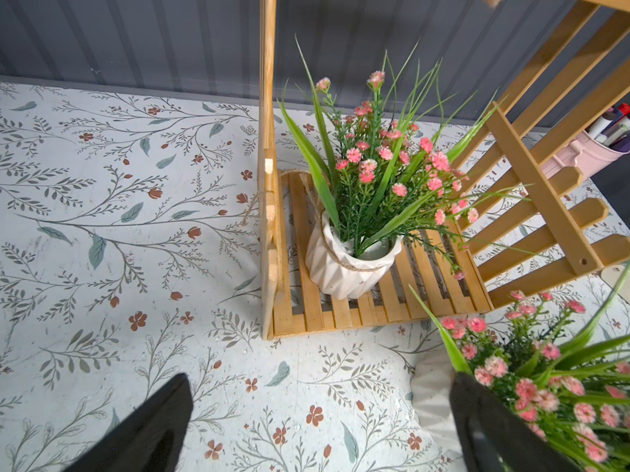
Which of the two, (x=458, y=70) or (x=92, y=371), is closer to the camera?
(x=92, y=371)

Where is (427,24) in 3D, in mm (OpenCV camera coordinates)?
(185, -325, 431)

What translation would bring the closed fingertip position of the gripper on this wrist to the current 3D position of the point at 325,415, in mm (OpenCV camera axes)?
(9, 116, 167)

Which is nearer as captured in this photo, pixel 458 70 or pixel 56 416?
pixel 56 416

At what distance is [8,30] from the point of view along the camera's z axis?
36.4 centimetres

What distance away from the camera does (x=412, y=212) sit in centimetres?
19.0

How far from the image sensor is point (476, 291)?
1.127ft

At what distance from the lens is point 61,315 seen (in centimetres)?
25.9

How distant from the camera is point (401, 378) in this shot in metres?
0.293

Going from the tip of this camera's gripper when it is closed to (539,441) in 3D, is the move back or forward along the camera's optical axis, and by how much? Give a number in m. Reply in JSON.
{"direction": "back", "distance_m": 0.033}

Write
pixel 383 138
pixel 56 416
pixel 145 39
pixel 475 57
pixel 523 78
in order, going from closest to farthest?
pixel 383 138, pixel 56 416, pixel 523 78, pixel 145 39, pixel 475 57

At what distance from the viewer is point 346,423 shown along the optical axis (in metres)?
0.263

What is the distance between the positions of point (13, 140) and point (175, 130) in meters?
0.181

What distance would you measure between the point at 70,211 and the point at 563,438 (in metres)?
0.470

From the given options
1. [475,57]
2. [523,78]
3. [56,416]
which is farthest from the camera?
[475,57]

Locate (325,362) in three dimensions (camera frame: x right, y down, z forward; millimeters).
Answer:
(11, 128, 285)

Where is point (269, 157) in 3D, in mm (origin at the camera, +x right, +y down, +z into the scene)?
(-30, -49, 177)

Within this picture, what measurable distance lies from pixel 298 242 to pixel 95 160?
280 mm

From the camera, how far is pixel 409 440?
0.872ft

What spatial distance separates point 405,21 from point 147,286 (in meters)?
0.513

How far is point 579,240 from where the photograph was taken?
0.241 meters

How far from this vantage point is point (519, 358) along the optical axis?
171mm

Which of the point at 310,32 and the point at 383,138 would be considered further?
the point at 310,32

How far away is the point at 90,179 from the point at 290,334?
0.304 meters

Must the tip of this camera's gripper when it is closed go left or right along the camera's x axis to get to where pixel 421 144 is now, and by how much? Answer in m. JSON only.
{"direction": "right", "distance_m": 0.070}

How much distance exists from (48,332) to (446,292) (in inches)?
16.98

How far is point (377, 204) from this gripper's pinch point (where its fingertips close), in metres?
0.138
